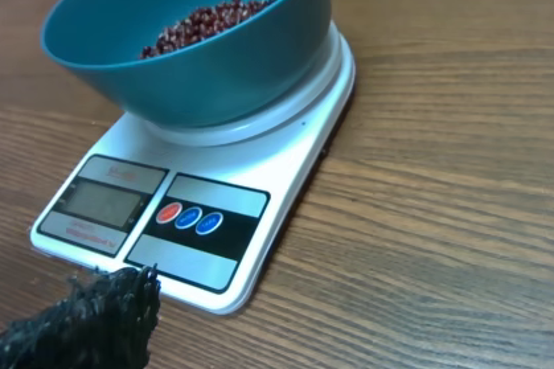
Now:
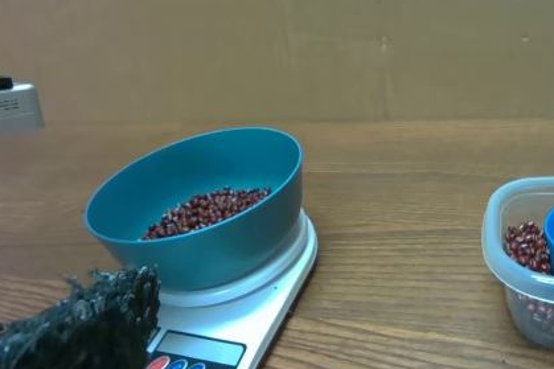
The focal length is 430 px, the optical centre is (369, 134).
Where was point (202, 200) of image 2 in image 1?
[205, 15]
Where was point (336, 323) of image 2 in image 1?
[382, 166]
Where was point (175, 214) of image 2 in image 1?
[173, 34]
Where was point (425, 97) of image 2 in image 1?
out of view
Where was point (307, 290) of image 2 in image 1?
[344, 125]
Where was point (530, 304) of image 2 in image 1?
out of view
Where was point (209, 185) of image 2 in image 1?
out of view
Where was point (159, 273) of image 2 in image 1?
[147, 107]
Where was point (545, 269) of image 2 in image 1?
out of view
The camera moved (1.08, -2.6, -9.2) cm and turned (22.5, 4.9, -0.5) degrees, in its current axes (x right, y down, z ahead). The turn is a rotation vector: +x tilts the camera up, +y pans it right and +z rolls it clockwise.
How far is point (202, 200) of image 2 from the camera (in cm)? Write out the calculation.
In image 1: (205, 15)
Lens distortion: small
With the camera's turn undone = (205, 15) rotated by (-22.5, -4.9, 0.5) degrees = (167, 184)
Parallax in x = 167 - 202 = -35 px
Pixels from centre = 167 - 369 = -202 px
Depth = (focal length * move right - pixels from centre * move ahead) / parallax = (430 * 1.08 - (-202) * (-9.2)) / (-35) = (464.4 - 1858.4) / (-35) = -1394 / (-35) = 39.8 cm
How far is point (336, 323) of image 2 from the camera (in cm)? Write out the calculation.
In image 1: (382, 166)
Lens distortion: small
With the camera's turn undone = (382, 166) rotated by (-22.5, -4.9, 0.5) degrees = (343, 351)
Parallax in y = 351 - 323 = 28 px
Pixels from centre = 351 - 134 = 217 px
Depth = (focal length * move down - pixels from centre * move ahead) / parallax = (430 * (-2.6) - 217 * (-9.2)) / 28 = (-1118 - (-1996.4)) / 28 = 878.4 / 28 = 31.4 cm
